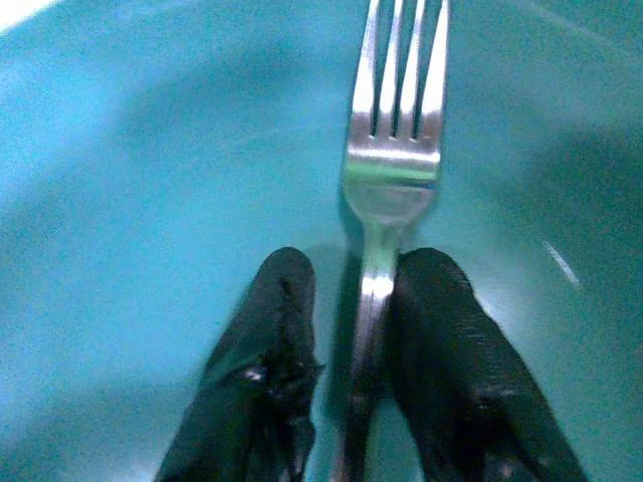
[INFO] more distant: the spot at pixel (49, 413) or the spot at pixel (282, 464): the spot at pixel (49, 413)
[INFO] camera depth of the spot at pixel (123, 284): 100 mm
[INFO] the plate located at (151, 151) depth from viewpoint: 103 mm
